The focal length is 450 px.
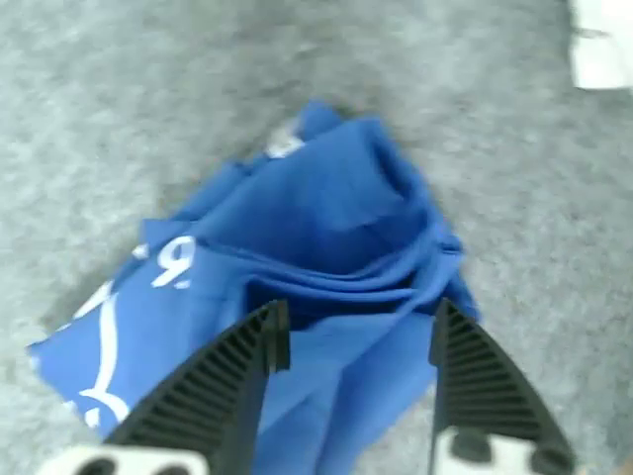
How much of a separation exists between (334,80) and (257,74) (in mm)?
31

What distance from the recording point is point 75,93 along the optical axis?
0.182 m

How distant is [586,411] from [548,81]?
0.148 m

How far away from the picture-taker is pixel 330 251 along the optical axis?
173mm

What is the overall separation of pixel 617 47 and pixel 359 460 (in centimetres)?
20.0

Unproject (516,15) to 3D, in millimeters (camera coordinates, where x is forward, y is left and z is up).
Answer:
(177, -80, 88)

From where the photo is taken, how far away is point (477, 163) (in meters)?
0.187

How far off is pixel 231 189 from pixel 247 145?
0.025 meters

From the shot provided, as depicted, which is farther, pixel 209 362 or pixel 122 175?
pixel 122 175

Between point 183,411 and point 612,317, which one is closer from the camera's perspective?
point 183,411

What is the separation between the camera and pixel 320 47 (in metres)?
0.179

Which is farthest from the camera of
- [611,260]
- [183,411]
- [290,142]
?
[611,260]

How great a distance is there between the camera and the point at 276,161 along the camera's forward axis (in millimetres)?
160

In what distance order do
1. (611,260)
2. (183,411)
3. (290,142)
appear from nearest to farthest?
(183,411), (290,142), (611,260)

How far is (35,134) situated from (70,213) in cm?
3.5

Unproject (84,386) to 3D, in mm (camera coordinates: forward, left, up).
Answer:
(172, 88, -57)

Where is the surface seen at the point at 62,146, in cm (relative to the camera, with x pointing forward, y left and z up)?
(18.6, 10.4, 3.8)

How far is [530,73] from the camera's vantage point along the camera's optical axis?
0.181m

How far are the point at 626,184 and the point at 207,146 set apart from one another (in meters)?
0.177

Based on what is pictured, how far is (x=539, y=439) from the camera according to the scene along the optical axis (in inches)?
2.99

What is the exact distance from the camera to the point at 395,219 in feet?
0.554

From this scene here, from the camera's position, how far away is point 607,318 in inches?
7.84

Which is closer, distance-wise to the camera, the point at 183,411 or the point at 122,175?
the point at 183,411
